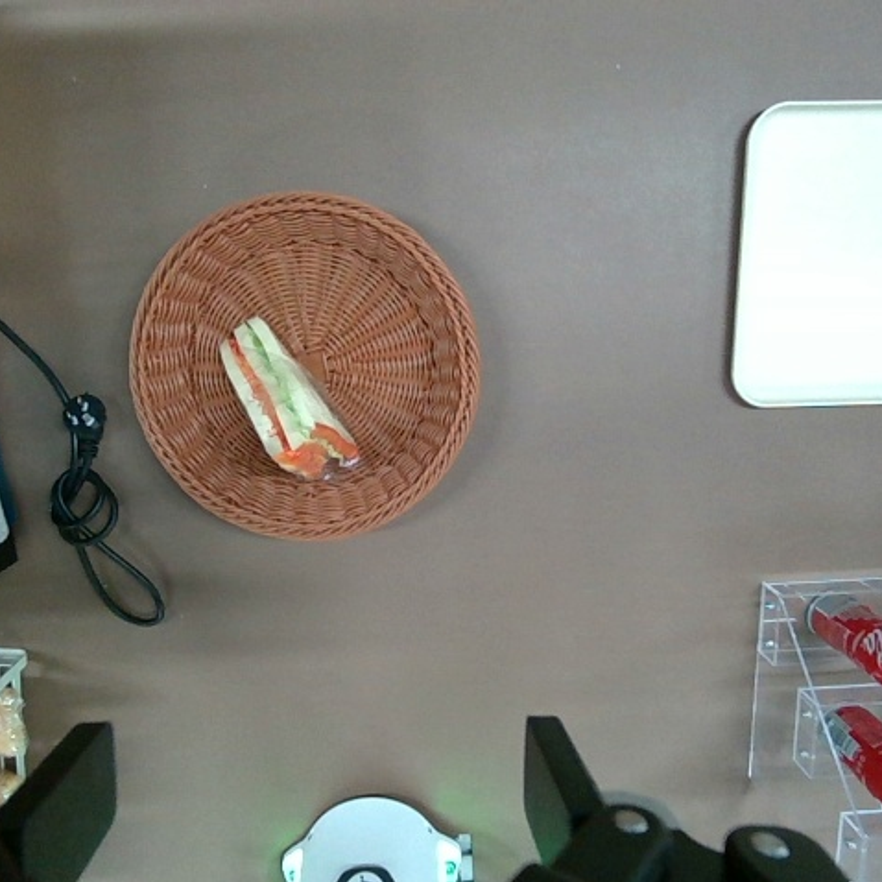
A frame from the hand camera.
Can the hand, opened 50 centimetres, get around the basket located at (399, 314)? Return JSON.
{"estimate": true}
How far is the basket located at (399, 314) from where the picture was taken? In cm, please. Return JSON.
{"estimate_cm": 63.5}
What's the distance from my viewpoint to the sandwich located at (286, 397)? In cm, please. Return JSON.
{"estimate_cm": 56.2}
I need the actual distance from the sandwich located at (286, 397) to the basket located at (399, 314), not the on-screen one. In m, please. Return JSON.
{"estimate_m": 0.138}
